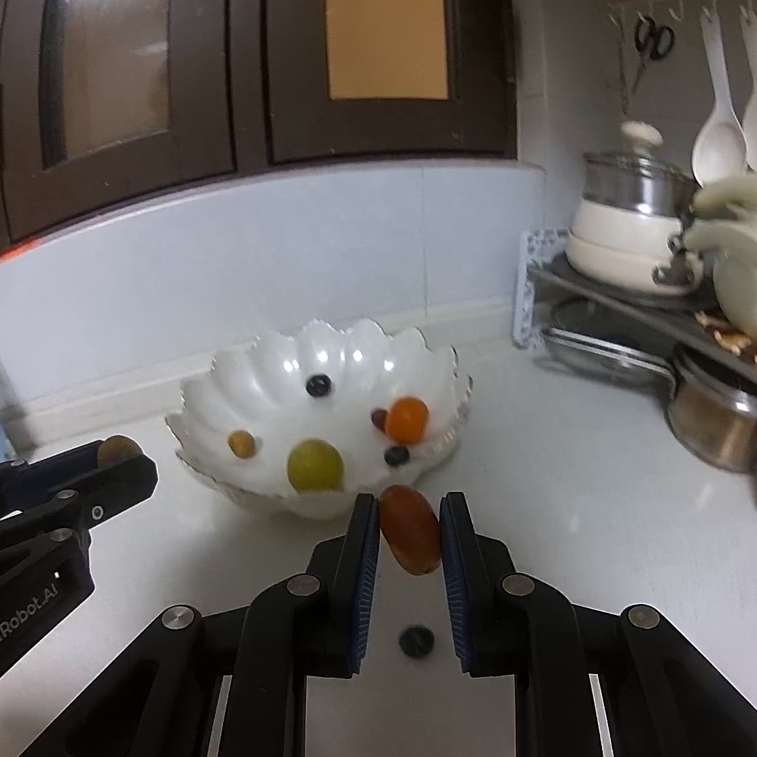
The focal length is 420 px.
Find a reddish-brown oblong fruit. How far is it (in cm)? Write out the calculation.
Pixel: (411, 530)
Endpoints: (391, 486), (431, 572)
Size in the image = √((431 − 391)² + (572 − 486)²) = 95 px
Real size ≈ 2.9 cm
Depth = focal length × real size / size in the image = 420 × 2.9 / 95 = 12.8 cm
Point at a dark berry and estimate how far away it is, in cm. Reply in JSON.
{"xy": [415, 641], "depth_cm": 22.9}
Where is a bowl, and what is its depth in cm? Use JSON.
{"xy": [212, 394], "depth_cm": 41.5}
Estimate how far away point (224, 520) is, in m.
0.330
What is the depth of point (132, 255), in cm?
38.2
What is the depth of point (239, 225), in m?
0.419
